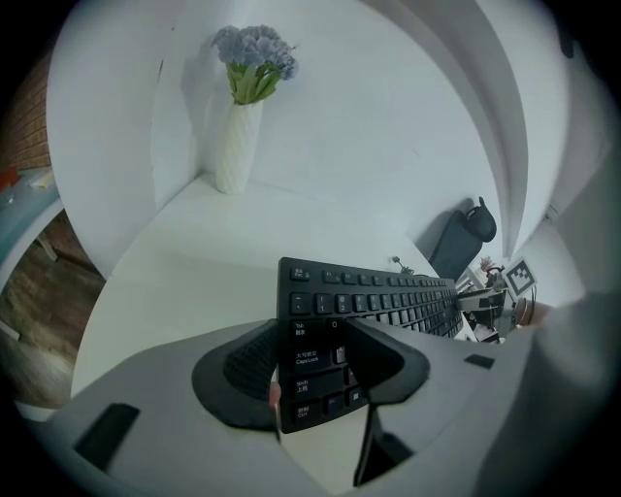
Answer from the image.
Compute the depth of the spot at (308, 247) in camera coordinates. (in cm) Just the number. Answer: 26.5
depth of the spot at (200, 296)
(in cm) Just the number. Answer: 13.2
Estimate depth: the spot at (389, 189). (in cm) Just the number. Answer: 45.6
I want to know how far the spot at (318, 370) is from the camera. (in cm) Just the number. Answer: 9.0
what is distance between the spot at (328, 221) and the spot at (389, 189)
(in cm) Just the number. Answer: 28.1
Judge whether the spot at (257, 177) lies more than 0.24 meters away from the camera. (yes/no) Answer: Yes.
